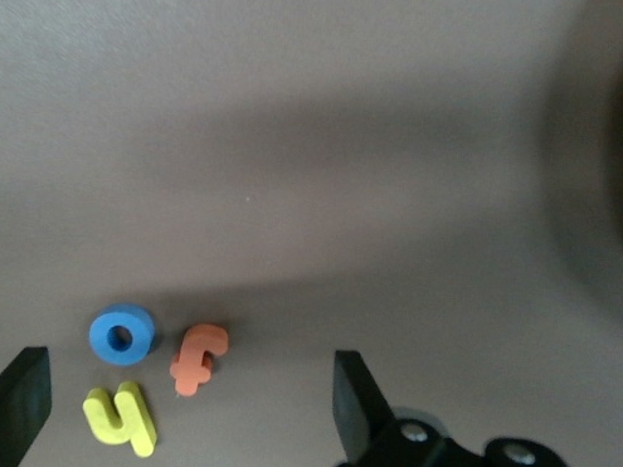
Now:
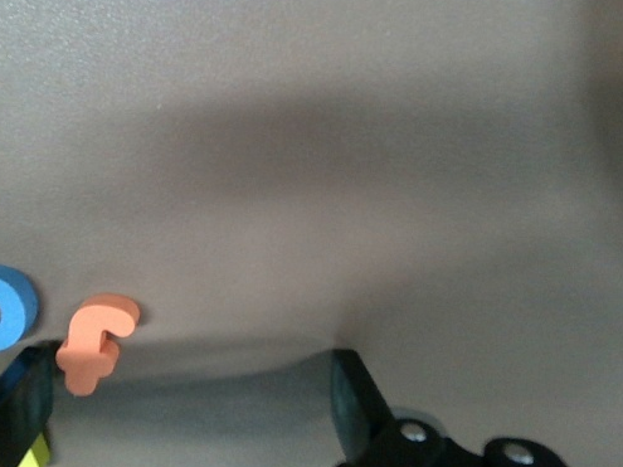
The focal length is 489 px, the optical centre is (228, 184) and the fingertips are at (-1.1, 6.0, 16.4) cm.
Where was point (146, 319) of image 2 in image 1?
[233, 342]
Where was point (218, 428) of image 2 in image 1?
[277, 417]
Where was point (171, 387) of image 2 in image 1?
[247, 388]
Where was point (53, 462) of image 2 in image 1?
[160, 442]
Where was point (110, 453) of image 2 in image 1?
[202, 436]
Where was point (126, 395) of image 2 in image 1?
[216, 395]
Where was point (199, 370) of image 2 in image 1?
[265, 374]
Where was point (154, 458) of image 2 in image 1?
[233, 440]
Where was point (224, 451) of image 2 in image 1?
[282, 434]
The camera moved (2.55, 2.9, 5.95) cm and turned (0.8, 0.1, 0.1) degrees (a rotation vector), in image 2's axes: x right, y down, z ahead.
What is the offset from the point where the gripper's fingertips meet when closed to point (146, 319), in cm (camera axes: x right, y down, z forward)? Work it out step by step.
Same point in image 1: (233, 342)
Lens distortion: small
With the camera's turn undone = (233, 342) rotated by (-0.8, -0.1, -0.1) degrees = (232, 350)
Parallax in x = 232 − 146 = 86 px
Pixels from centre = 232 − 228 = 4 px
Depth = (focal length × move right − pixels from centre × move ahead) ÷ parallax = (489 × 2.55 − 4 × 5.95) ÷ 86 = (1246.95 − 23.8) ÷ 86 = 1223.15 ÷ 86 = 14.2 cm
Right of the camera = (x − centre x) × depth ÷ focal length = (146 − 228) × 14.2 ÷ 489 = -2.4 cm
Down from the camera = (y − centre y) × depth ÷ focal length = (319 − 184) × 14.2 ÷ 489 = 3.9 cm
From the fingertips = (right, down, depth) − fingertips = (-2.4, 3.9, 14.2) − (-1.1, 6.0, 16.4) = (-1.3, -2.1, -2.2) cm
Between the fingers? no
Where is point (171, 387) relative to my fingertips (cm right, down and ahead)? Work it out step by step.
Same point in image 1: (247, 388)
Lens distortion: small
With the camera's turn undone = (247, 388) rotated by (-0.8, -0.1, -0.1) degrees = (247, 396)
Parallax in x = 247 − 171 = 76 px
Pixels from centre = 247 − 228 = 19 px
Depth = (focal length × move right − pixels from centre × move ahead) ÷ parallax = (489 × 2.55 − 19 × 5.95) ÷ 76 = (1246.95 − 113.05) ÷ 76 = 1133.9 ÷ 76 = 14.9 cm
Right of the camera = (x − centre x) × depth ÷ focal length = (171 − 228) × 14.9 ÷ 489 = -1.7 cm
Down from the camera = (y − centre y) × depth ÷ focal length = (387 − 184) × 14.9 ÷ 489 = 6.2 cm
From the fingertips = (right, down, depth) − fingertips = (-1.7, 6.2, 14.9) − (-1.1, 6.0, 16.4) = (-0.6, 0.2, -1.5) cm
Between the fingers? yes
